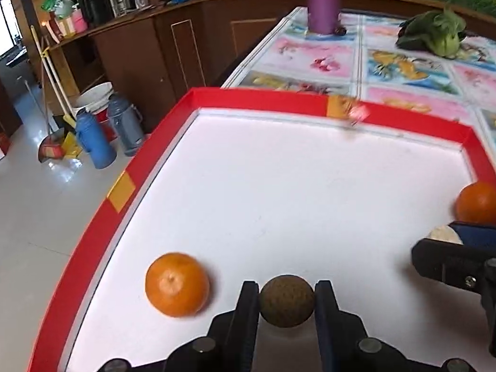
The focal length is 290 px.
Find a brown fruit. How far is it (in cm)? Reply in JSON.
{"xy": [286, 297], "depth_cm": 11.1}
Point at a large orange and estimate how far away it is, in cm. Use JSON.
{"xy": [175, 278], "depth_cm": 12.9}
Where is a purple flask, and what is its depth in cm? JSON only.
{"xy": [323, 23], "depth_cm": 43.6}
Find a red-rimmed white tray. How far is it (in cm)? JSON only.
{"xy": [254, 184], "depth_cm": 20.3}
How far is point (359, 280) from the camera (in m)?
0.157
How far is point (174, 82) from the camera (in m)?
1.328
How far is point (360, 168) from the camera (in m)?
0.214
